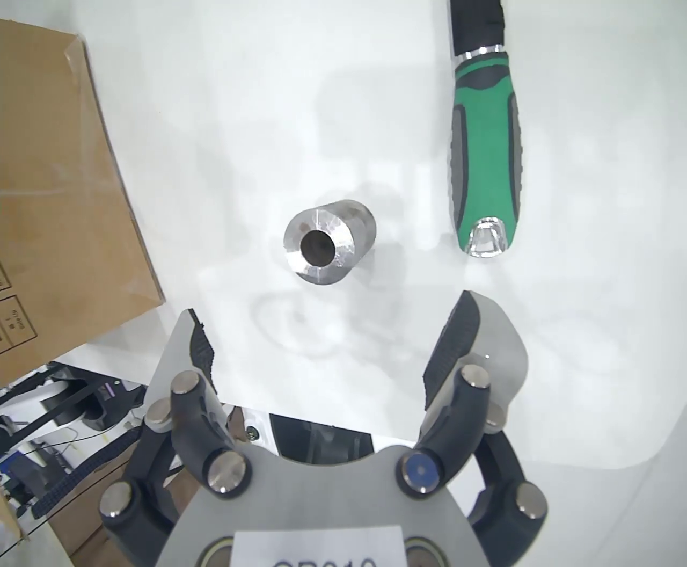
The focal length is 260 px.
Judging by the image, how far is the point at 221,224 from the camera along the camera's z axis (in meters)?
0.209

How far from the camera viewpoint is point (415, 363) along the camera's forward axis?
194 millimetres

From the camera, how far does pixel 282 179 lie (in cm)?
17.7

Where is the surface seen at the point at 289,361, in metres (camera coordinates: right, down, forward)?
(-0.042, 0.073, 0.240)

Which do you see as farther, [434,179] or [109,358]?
[109,358]

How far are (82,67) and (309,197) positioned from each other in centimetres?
23.1

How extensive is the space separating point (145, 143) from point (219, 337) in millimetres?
185

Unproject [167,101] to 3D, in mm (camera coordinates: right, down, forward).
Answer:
(-124, -135, 183)

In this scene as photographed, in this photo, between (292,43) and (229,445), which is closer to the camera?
(229,445)

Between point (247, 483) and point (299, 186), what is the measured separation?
0.159 m

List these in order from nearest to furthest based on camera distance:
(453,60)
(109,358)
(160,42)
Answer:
1. (453,60)
2. (160,42)
3. (109,358)

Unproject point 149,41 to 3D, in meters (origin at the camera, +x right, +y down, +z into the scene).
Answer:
(-0.133, -0.175, 0.169)

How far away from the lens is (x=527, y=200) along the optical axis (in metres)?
0.133

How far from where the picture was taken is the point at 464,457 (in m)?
0.063

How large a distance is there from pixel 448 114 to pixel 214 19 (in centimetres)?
15.8

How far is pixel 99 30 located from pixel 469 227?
1.038 ft

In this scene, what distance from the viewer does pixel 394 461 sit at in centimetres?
6.4

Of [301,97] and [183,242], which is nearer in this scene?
[301,97]

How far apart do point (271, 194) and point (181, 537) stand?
0.176m

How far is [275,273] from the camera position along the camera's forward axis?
21.0cm

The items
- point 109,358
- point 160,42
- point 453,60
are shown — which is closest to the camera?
point 453,60

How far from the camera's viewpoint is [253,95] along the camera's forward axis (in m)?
0.161

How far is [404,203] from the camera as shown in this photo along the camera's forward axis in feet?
0.509
